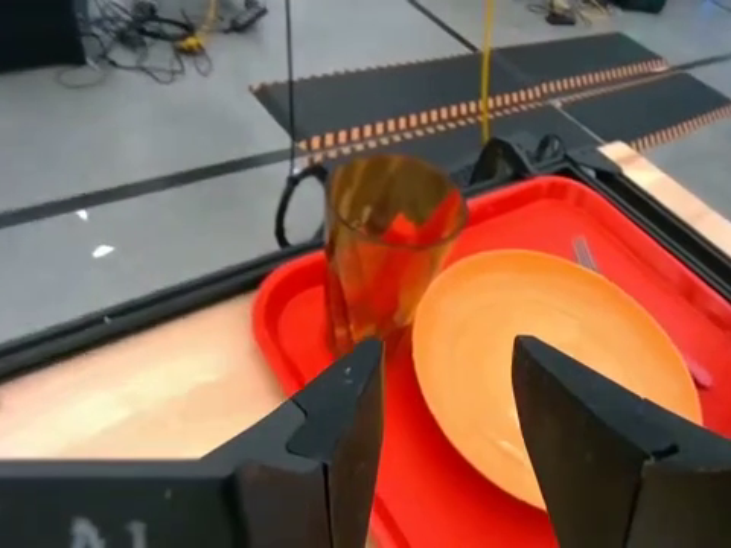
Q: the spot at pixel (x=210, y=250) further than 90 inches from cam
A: no
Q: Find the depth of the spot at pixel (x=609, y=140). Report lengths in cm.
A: It's 230.2 centimeters away.
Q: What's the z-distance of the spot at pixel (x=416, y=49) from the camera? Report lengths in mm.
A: The spot at pixel (x=416, y=49) sits about 2634 millimeters away.
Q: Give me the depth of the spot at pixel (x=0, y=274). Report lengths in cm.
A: The depth is 136.2 centimeters.
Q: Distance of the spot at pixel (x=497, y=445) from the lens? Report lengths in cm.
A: Depth: 36.5 centimeters.
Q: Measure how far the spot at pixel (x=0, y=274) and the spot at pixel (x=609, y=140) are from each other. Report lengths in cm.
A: Looks like 242.7 centimeters.
